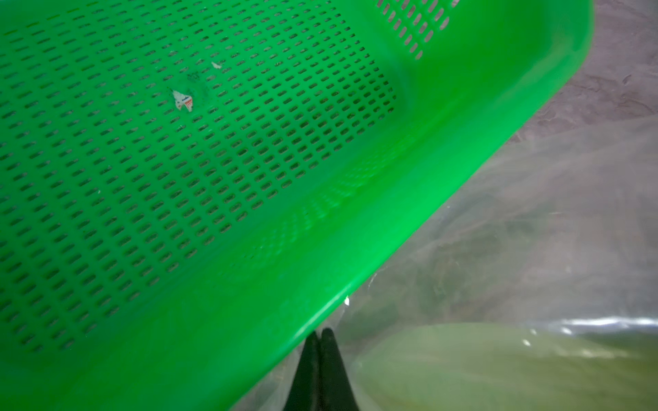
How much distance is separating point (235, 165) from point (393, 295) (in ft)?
0.445

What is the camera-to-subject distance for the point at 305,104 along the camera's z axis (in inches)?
6.54

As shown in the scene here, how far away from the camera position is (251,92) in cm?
16.0

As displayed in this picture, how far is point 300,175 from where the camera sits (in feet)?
0.522

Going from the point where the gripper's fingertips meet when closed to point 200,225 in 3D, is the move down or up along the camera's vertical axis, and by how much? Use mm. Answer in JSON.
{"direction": "up", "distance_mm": 41}

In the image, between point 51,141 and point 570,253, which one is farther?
point 570,253

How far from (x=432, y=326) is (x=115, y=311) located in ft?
0.639

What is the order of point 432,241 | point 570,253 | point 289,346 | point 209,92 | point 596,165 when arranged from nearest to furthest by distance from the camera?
1. point 289,346
2. point 209,92
3. point 432,241
4. point 570,253
5. point 596,165

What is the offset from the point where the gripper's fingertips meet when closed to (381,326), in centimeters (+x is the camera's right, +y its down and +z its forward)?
(4.0, 2.3, 6.0)

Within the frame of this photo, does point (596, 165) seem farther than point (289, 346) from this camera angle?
Yes

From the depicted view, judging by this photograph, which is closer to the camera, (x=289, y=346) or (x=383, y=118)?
(x=289, y=346)

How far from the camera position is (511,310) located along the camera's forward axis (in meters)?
0.179

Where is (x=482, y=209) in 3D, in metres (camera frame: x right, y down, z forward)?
(0.132, 0.000, 0.190)

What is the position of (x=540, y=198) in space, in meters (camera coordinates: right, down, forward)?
(0.195, -0.010, 0.206)

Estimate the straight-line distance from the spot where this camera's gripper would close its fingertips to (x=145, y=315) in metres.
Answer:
0.100

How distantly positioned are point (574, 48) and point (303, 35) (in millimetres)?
158

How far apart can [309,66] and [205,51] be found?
0.072 m

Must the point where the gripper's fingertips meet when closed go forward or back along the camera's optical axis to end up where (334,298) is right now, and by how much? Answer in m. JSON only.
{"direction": "back", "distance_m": 0.037}

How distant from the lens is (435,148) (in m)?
0.079

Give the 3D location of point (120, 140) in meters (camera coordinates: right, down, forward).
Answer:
(-0.122, -0.039, 0.138)

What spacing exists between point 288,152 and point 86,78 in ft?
0.417

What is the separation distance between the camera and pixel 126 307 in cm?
12.5

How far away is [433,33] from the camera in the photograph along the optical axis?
0.160 meters

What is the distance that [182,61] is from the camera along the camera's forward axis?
15.3 centimetres

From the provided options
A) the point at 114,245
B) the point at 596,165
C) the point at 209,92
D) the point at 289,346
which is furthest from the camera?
the point at 596,165

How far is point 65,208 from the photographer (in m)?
0.127

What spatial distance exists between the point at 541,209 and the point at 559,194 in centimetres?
2.8
